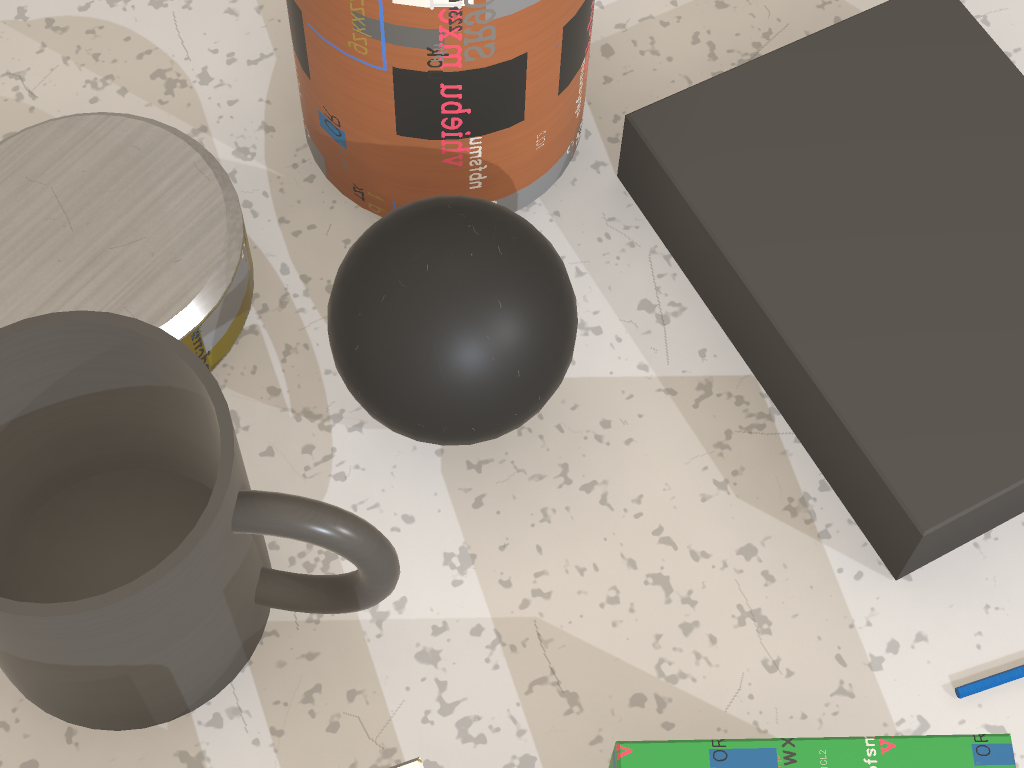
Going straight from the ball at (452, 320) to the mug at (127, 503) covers 108 mm.
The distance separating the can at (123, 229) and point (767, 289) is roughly 176 mm.
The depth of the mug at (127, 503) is 455 mm.
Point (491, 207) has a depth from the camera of 438 mm.
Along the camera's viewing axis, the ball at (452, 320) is 417 mm out.
